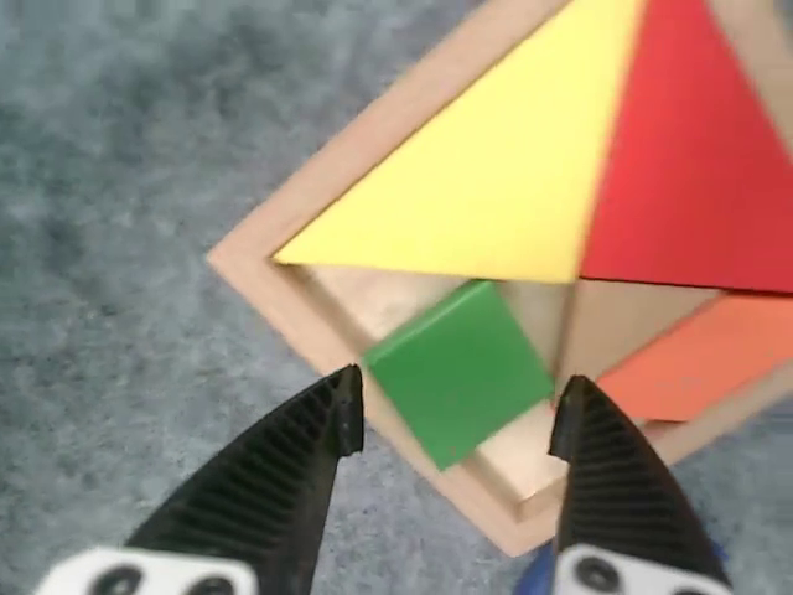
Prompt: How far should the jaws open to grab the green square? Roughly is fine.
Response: 4 cm

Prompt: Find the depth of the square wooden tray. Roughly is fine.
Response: 12 cm

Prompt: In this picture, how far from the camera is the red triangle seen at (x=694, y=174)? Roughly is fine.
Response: 12 cm

